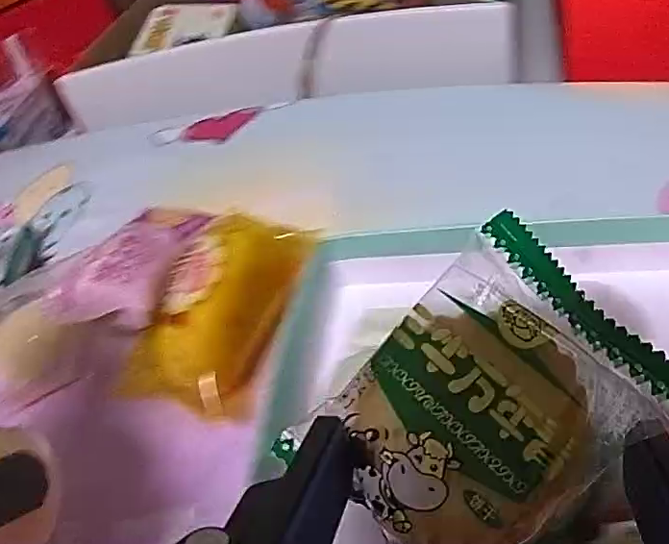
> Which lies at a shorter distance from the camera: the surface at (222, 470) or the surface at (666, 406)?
surface at (666, 406)
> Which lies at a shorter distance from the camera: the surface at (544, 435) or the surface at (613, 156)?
surface at (544, 435)
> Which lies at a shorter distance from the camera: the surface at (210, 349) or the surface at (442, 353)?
surface at (442, 353)
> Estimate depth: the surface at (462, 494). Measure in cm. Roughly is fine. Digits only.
10
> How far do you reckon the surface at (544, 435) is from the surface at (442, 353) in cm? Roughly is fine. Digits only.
3
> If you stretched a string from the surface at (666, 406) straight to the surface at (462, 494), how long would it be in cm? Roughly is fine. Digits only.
4
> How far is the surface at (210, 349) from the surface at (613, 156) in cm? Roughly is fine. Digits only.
23
